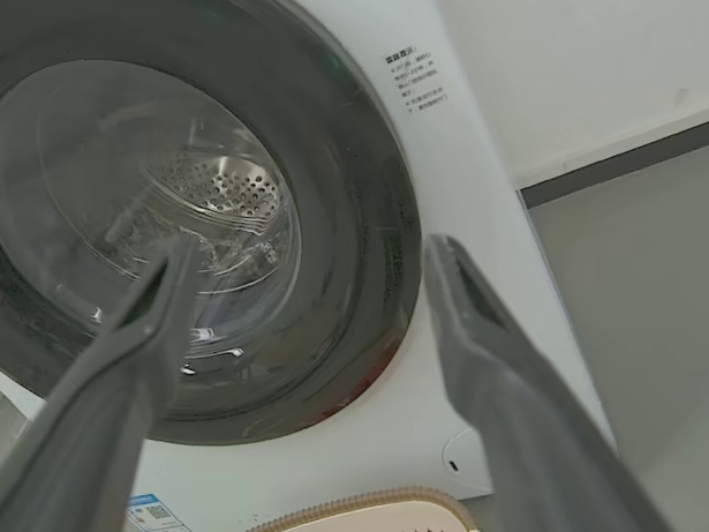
depth from camera for the spot at pixel 134,356
Answer in cm. Just the number. Answer: 8.4
depth from camera for the spot at pixel 393,467
Answer in cm. Just the number. Answer: 65.4
depth from camera for the spot at pixel 525,388
Answer in cm. Just the number. Answer: 8.3
